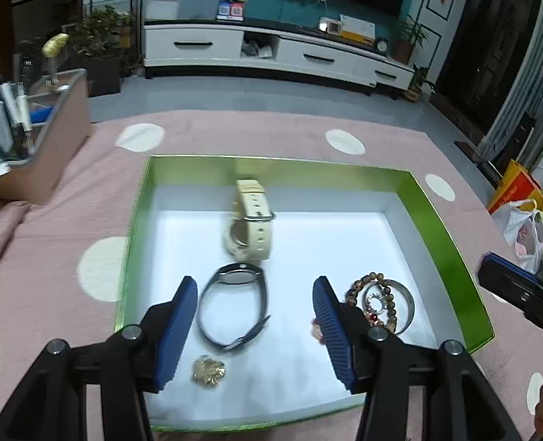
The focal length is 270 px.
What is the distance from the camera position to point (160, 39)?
4.014 feet

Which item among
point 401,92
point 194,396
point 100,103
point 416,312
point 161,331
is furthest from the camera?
point 401,92

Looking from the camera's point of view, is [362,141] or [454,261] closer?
[454,261]

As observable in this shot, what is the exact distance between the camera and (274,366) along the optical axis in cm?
19.0

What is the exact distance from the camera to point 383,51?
5.616 ft

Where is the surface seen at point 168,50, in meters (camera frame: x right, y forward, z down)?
(-0.609, 1.299, -1.027)

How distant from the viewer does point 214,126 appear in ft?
1.241

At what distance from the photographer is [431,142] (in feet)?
1.753

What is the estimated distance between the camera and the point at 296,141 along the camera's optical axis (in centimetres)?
39.8

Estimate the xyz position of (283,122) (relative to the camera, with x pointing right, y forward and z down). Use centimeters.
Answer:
(2.2, 42.3, -16.1)

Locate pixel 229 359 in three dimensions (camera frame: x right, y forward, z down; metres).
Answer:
(-0.031, 0.186, 0.108)

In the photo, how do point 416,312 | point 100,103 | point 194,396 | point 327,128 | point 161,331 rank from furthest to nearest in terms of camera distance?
1. point 100,103
2. point 327,128
3. point 416,312
4. point 194,396
5. point 161,331

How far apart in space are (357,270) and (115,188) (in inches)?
11.10

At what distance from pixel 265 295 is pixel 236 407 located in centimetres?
9.4

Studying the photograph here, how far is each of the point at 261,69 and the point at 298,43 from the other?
0.310 meters

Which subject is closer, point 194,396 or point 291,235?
point 194,396

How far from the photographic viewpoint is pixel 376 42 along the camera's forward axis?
1704mm

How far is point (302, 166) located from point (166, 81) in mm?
1588

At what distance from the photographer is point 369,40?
1.719 meters

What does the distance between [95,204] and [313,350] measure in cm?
26.4

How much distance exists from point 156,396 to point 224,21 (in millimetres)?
1774

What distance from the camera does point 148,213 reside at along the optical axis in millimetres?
209
